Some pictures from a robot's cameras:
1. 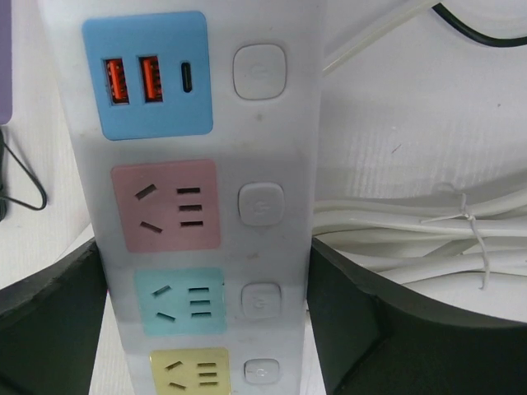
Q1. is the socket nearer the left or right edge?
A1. left

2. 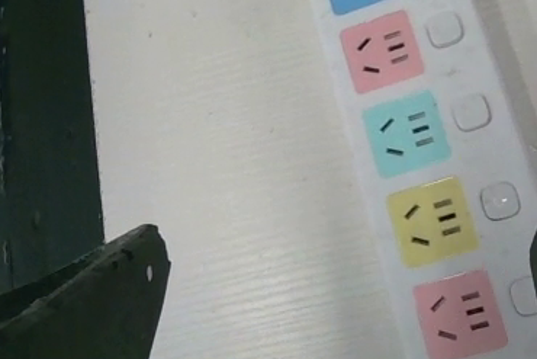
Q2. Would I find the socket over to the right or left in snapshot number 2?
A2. right

